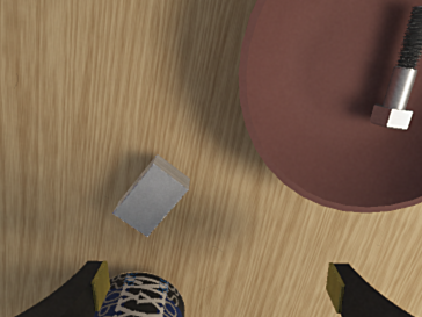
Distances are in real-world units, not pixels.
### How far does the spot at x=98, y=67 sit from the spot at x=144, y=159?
Approx. 48 mm

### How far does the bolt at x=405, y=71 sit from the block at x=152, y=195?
Approx. 125 mm

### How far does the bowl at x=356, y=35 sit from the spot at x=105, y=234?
Approx. 159 mm

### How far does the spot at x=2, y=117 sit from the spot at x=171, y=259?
Approx. 112 mm

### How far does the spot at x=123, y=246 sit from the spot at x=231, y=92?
Approx. 103 mm

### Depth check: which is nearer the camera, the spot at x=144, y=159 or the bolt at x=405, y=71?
The bolt at x=405, y=71

